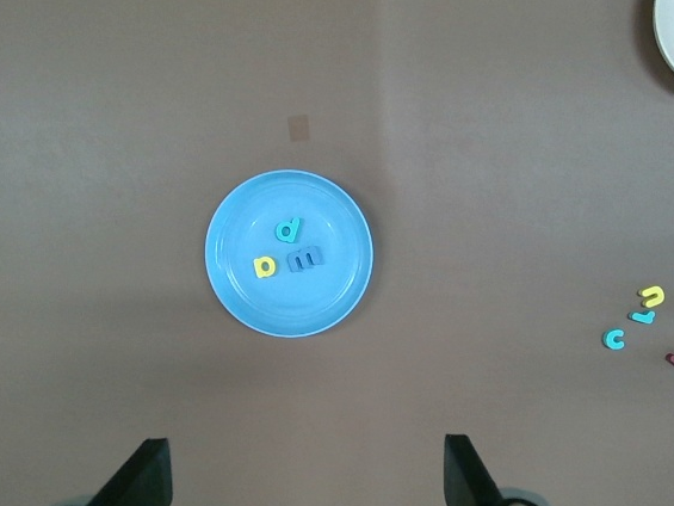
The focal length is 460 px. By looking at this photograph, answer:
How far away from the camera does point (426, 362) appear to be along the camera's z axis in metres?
0.575

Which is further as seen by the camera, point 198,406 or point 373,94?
point 198,406

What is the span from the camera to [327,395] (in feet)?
1.913

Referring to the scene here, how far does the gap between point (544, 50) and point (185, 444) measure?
658 mm

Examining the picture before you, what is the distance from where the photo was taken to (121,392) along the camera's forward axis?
591 mm

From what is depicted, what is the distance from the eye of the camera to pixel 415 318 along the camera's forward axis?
0.571 m

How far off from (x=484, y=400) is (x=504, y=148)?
31.2 centimetres

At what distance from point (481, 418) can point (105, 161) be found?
56.8 cm

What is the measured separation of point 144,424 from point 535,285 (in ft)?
1.732

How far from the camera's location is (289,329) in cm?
56.1

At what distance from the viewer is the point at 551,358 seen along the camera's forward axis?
1.871 feet

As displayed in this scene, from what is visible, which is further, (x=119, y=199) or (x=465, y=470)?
(x=119, y=199)

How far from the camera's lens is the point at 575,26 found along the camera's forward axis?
0.539 m

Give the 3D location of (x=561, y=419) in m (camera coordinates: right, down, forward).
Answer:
(0.286, 0.212, 0.576)

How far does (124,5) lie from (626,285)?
2.266 feet

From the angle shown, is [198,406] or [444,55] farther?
[198,406]

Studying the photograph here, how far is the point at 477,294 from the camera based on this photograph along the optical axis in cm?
56.7

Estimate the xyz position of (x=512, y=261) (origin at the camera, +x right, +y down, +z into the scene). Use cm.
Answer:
(21.4, 1.1, 56.2)

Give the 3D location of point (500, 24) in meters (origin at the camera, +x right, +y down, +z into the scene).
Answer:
(0.189, -0.264, 0.541)

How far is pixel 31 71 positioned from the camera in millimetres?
561

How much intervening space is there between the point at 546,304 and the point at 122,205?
21.17 inches
